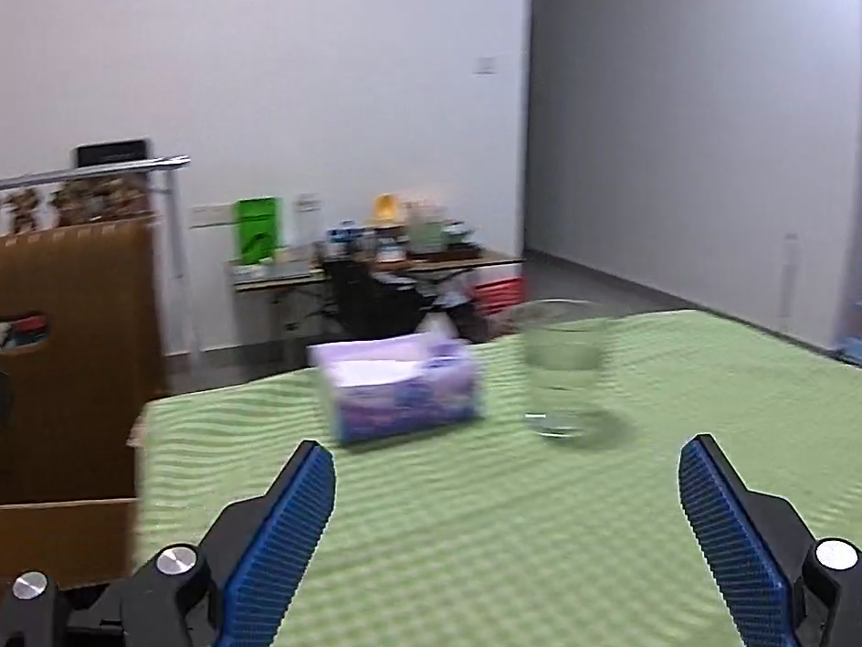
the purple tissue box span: 14.1 cm
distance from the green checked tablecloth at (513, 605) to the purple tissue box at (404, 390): 22.6 cm
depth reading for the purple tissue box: 47.8 cm
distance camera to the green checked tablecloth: 30.0 cm
